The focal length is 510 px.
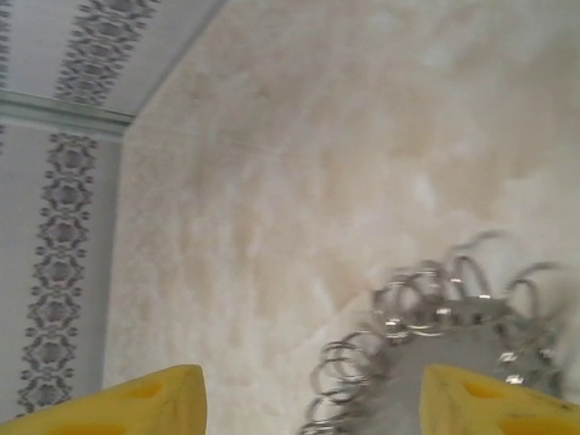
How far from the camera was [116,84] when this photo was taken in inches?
28.54

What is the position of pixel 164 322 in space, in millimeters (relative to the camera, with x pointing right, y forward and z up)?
(-122, 505, -103)

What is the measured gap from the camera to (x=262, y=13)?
1.211 ft

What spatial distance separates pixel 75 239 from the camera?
80.8cm

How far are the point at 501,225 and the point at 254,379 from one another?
0.203 meters

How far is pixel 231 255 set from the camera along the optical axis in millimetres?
374

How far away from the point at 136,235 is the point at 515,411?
2.055ft

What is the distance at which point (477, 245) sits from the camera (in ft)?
0.584

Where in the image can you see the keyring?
(438,329)

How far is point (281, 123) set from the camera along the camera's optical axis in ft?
1.061

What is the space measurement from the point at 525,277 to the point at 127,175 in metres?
0.672

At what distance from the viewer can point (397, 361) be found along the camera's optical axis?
20.9 cm

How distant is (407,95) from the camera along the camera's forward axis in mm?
218

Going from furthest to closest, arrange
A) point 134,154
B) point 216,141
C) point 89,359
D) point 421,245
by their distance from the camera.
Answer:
point 89,359 → point 134,154 → point 216,141 → point 421,245

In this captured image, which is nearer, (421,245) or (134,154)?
(421,245)

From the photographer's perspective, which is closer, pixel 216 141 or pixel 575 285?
pixel 575 285

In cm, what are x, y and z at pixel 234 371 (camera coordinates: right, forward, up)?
(-3.8, 34.9, -10.5)
